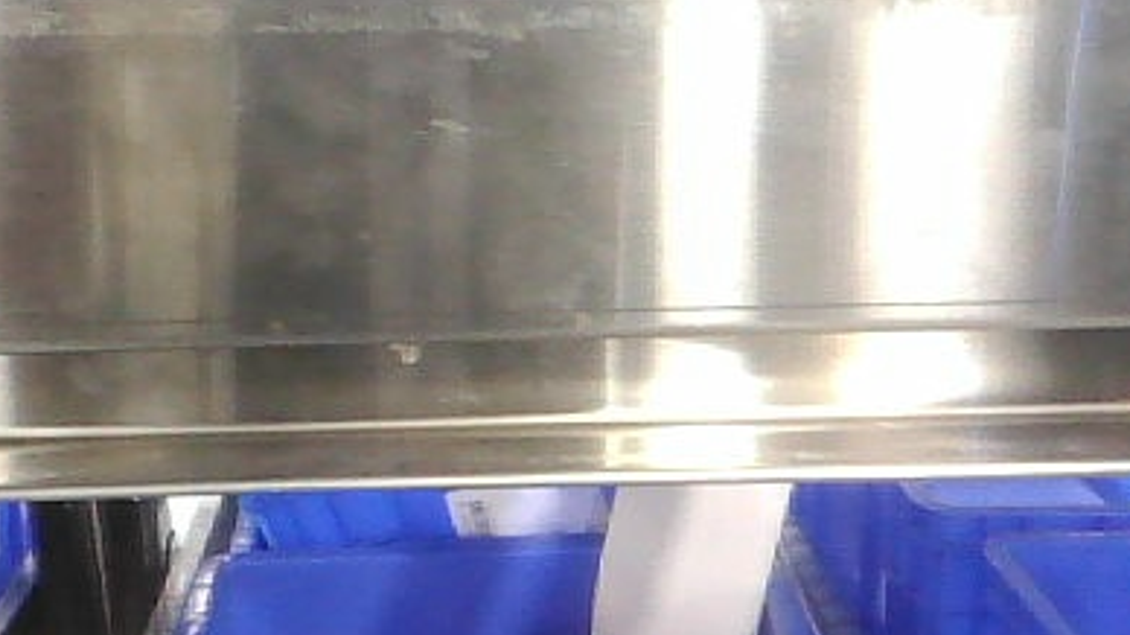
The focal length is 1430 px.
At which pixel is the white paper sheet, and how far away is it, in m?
(685, 572), 0.849 m
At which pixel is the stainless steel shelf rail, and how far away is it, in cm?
(633, 222), 26.9 cm
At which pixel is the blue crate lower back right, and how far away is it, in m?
(915, 549), 1.004 m
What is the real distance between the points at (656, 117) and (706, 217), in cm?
2.1
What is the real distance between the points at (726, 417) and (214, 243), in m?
0.117
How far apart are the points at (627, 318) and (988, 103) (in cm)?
7.7
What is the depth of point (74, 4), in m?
0.256
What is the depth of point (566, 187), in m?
0.267
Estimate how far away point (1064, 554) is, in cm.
91.5
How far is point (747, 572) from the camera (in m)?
0.832
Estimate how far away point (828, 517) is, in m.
1.228
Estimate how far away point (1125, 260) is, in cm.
27.3
